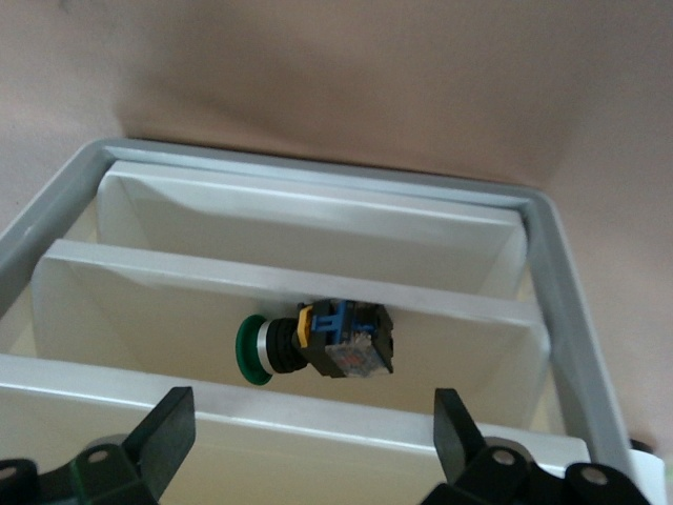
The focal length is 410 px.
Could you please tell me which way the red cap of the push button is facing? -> The cap is actually green rather than red, and it faces the left side of the photo.
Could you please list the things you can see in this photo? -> I can see a grey-rimmed container holding white bins, a push button with a green cap, and two black gripper fingers.
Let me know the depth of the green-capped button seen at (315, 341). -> approx. 20 cm
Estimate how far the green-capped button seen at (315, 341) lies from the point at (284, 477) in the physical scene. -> approx. 7 cm
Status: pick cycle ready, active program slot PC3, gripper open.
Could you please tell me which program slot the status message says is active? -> The active program slot is PC3.
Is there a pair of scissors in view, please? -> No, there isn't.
